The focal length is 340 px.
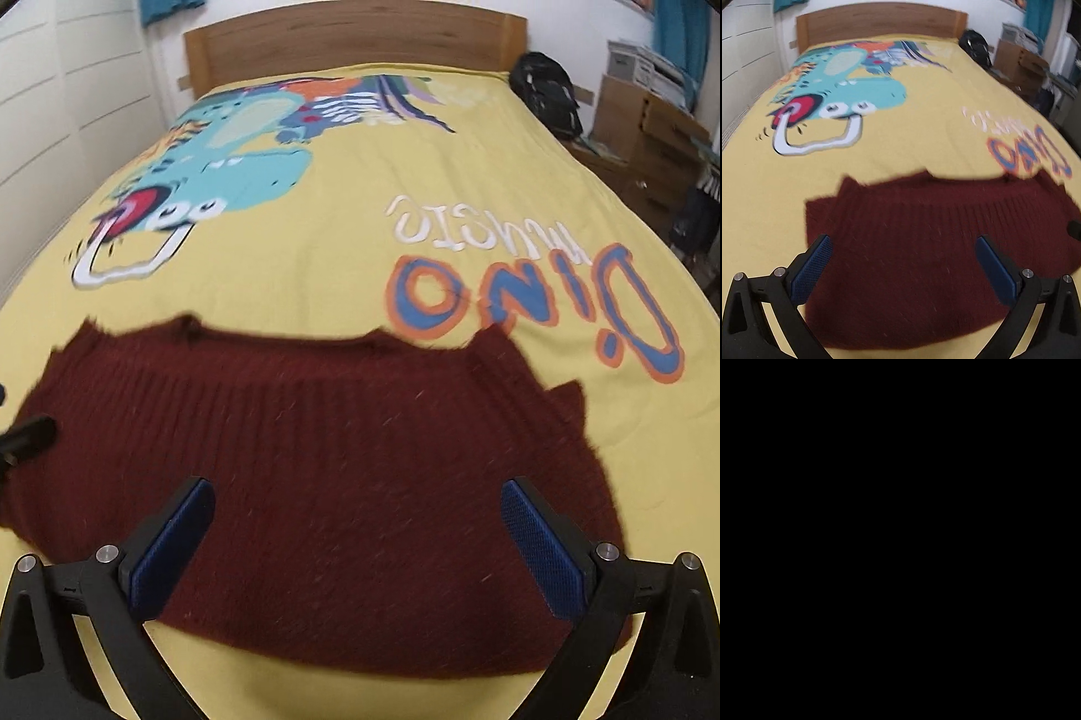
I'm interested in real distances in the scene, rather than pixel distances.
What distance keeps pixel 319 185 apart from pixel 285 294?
26.3 centimetres

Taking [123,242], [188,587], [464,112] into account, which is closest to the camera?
[188,587]

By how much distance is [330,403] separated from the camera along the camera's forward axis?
9.36 inches

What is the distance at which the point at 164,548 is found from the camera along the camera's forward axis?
0.066 meters

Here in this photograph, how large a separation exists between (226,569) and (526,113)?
4.759ft

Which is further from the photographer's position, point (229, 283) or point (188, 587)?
point (229, 283)

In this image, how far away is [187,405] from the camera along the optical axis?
0.241 m

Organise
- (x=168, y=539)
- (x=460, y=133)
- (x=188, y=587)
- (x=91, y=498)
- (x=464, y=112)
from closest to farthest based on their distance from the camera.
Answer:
(x=168, y=539), (x=188, y=587), (x=91, y=498), (x=460, y=133), (x=464, y=112)

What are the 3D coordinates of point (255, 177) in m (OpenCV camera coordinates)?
(-0.188, -0.331, 0.536)

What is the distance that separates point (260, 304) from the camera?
319 millimetres

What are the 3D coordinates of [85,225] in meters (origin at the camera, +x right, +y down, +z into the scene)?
(-0.631, -0.324, 0.555)

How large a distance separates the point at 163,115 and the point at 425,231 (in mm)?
1930

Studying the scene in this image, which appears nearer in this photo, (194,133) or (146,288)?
(146,288)

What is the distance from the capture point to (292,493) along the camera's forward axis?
19.7 centimetres

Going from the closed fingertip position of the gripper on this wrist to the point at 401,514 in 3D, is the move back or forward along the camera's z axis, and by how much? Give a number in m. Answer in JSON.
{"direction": "forward", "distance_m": 0.061}

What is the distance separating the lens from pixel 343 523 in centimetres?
18.6

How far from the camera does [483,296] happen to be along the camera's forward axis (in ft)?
1.020

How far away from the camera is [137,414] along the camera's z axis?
23.6 centimetres

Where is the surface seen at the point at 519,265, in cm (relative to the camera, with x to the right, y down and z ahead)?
(17.9, -10.8, 34.5)

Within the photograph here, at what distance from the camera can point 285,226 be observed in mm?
407

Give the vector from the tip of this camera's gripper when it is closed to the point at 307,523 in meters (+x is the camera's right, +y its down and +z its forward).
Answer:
(-0.033, 0.054, 0.060)

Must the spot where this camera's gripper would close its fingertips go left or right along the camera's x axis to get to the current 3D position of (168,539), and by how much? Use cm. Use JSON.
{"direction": "left", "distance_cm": 5.1}

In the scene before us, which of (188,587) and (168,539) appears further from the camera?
(188,587)

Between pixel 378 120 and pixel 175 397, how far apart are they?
876 mm

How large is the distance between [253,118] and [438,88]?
0.647 meters

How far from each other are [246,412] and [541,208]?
513mm

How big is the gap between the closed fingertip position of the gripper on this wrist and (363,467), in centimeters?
8.4
